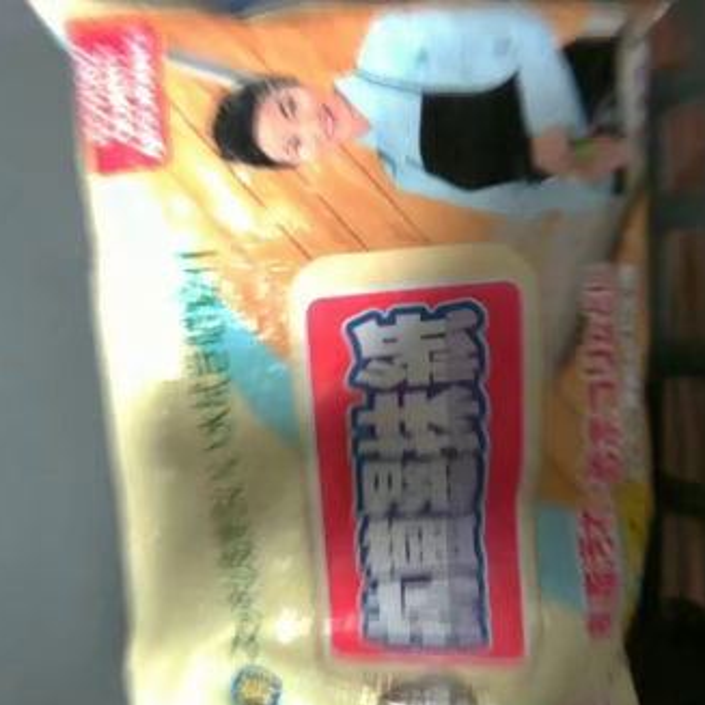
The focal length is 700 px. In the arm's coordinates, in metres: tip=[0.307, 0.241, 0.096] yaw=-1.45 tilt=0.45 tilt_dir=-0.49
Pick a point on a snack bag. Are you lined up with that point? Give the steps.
Snack bag: pixel (307, 589)
Going straight down, the gripper lands at: (236, 536)
Gap right in the picture ≈ 0.014 m
Gap up in the picture ≈ -0.011 m
Picture right, in the arm's axes = (cos(yaw), sin(yaw)) = (cos(-1.45), sin(-1.45)) = (0.121, -0.993)
Picture up, in the arm's axes = (-sin(yaw), cos(yaw)) = (0.993, 0.121)
Move = gap right × picture right + gap up × picture up = 0.014 × (0.121, -0.993) + (-0.011) × (0.993, 0.121) = (-0.009, -0.015) m
New position = tip + move = (0.307, 0.241) + (-0.009, -0.015) = (0.298, 0.226) m
Length of the move = √((-0.009)² + (-0.015)²) = 0.017 m
Lined up (within 0.02 m)? 0.017 < 0.02, so yes
